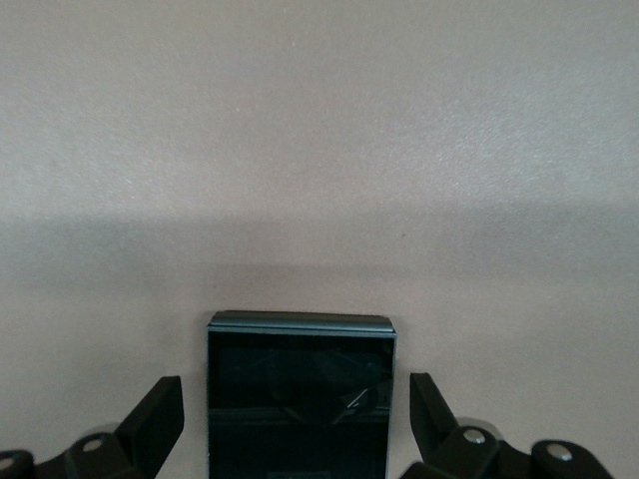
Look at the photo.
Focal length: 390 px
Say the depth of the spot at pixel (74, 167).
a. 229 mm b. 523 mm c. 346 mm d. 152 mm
d

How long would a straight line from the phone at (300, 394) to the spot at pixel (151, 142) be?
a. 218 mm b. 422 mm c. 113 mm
c

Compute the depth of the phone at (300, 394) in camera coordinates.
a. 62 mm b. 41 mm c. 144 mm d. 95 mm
c

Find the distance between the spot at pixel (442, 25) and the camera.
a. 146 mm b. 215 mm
a

